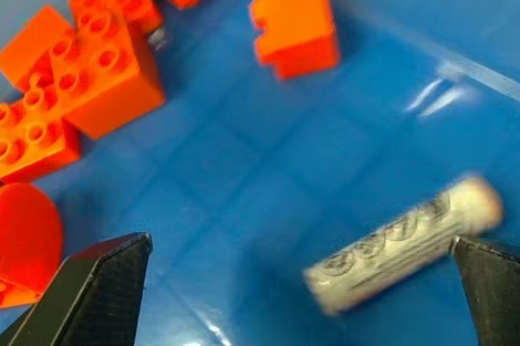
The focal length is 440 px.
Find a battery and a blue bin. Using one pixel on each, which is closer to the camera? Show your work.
Battery: pixel (402, 244), depth ≈ 10.7 cm
Blue bin: pixel (251, 154), depth ≈ 13.7 cm
Comparison: 10.7 < 13.7
Closer: battery
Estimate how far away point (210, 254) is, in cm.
13.1
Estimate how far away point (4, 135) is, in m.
0.164
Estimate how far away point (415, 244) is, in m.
0.107
